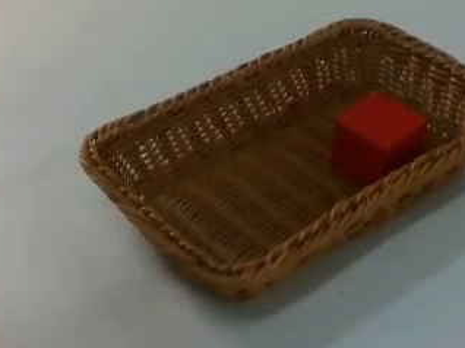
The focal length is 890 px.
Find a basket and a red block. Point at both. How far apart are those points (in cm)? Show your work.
Basket: pixel (218, 170), depth ≈ 69.2 cm
Red block: pixel (380, 133), depth ≈ 63.5 cm
Offset across the image ≈ 12.3 cm
Depth offset = 69.2 - 63.5 = 5.7 cm
Total distance = √(offset across the image² + depth offset²) = √(12.3² + 5.7²) = 13.6 cm
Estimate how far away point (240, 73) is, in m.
0.702
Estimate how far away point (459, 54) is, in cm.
83.8
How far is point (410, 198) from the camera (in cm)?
65.5
